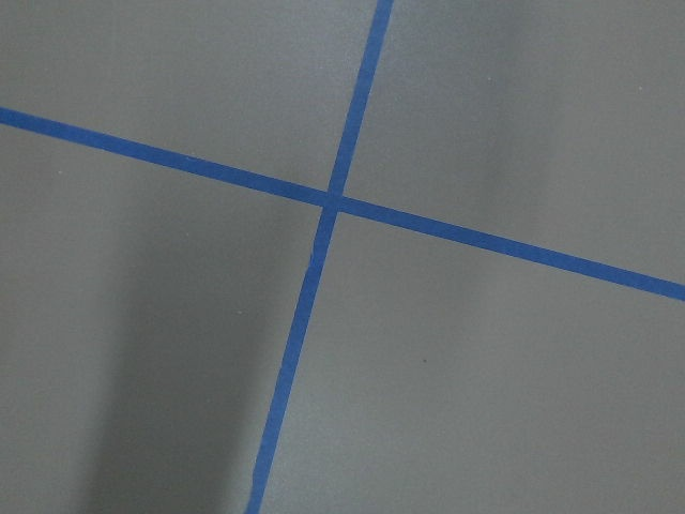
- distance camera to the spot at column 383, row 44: 12.7in.
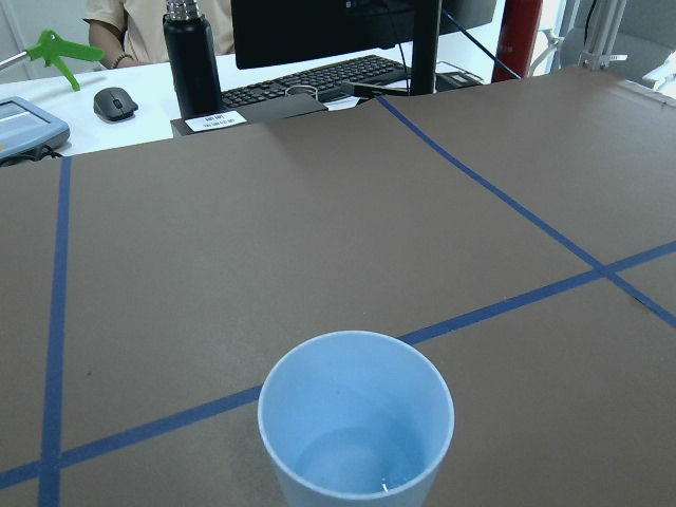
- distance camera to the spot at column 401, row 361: 8.8in.
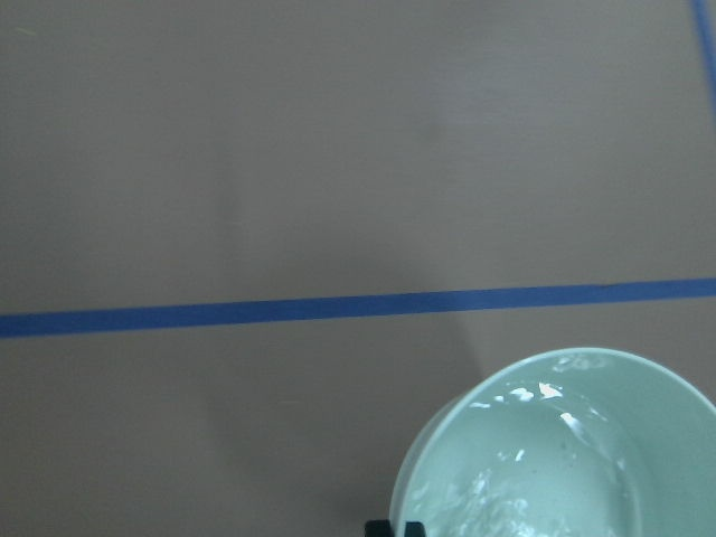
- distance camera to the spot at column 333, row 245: 9.9in.
